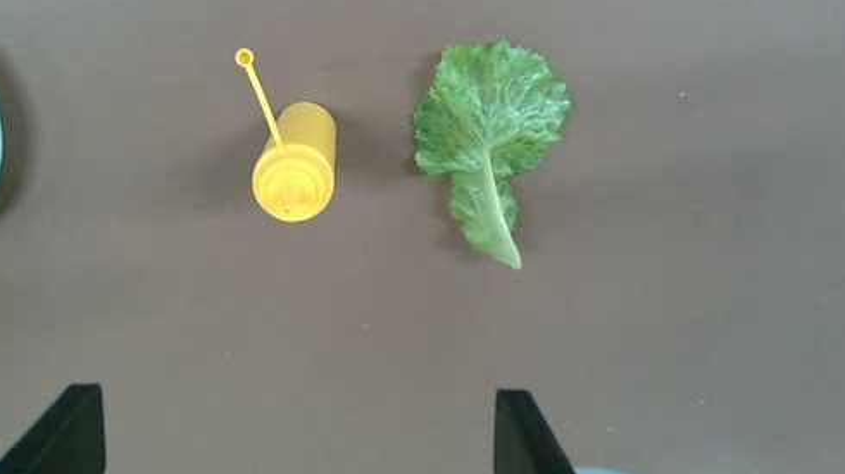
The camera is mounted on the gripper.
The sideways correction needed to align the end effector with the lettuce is 12.0 cm to the right.
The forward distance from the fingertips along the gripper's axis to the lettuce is 34.4 cm.
